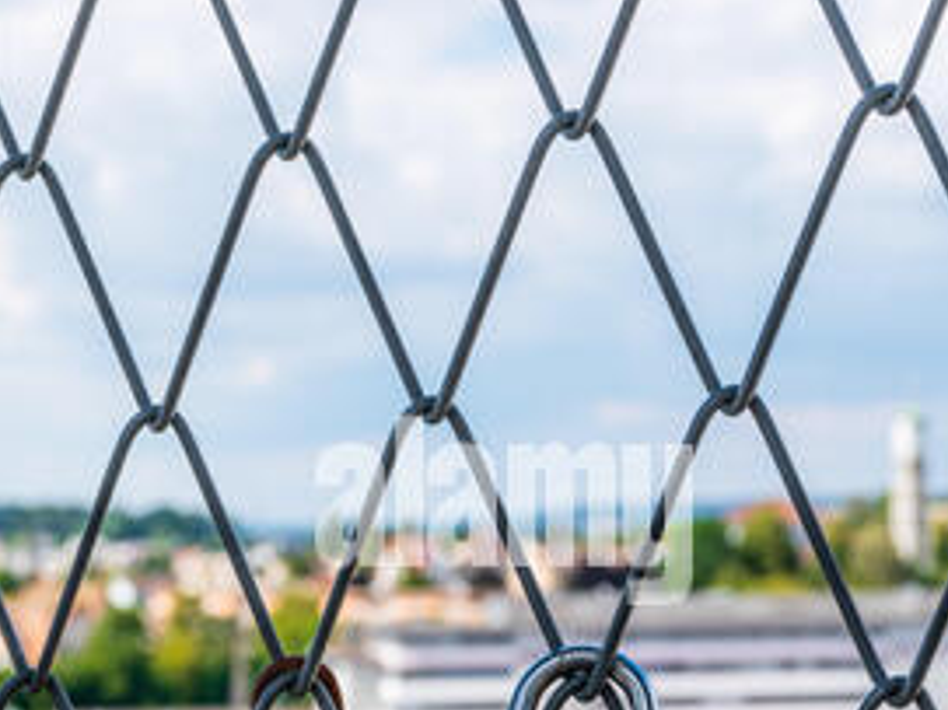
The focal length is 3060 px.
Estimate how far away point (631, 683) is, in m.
0.834
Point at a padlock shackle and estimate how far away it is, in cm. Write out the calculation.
Position in the image: (571, 669)
Opposite edges: (515, 694), (655, 708)
Size in pixels = √((655 - 515)² + (708 - 694)²) = 141 px
Actual size ≈ 3.8 cm
Distance from the camera = focal length × actual size / size in pixels = 3060 × 3.8 / 141 = 82.5 cm
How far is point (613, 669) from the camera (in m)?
0.835
